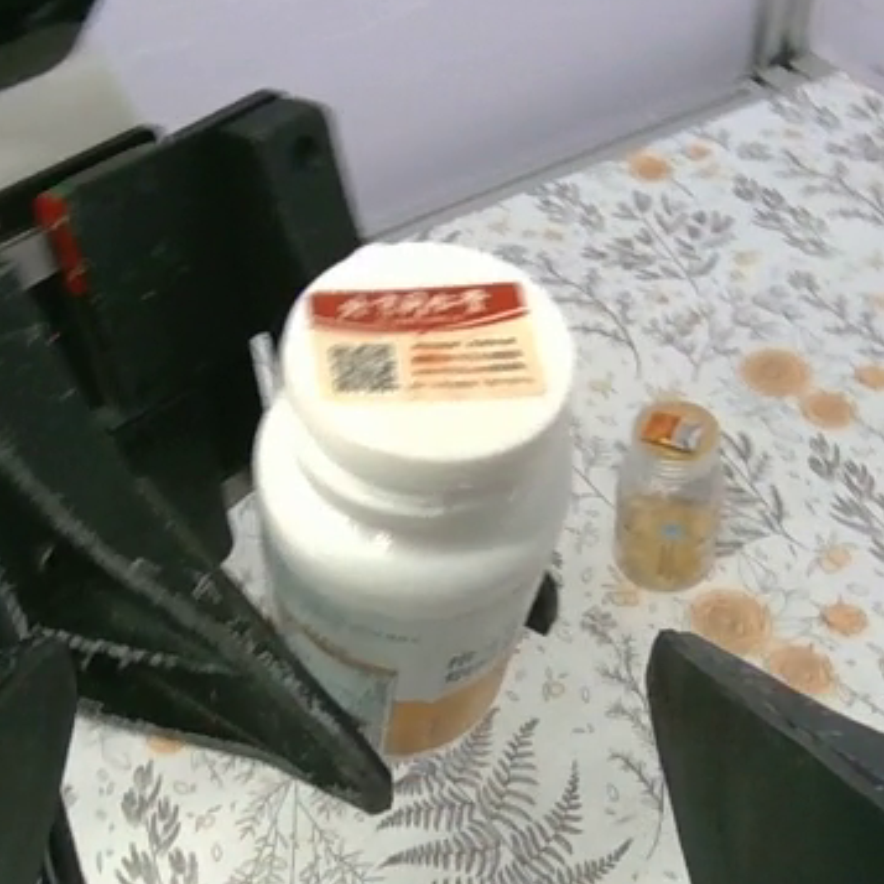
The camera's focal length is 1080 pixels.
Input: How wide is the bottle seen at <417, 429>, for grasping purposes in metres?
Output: 0.046
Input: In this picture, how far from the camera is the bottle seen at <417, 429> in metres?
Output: 0.137
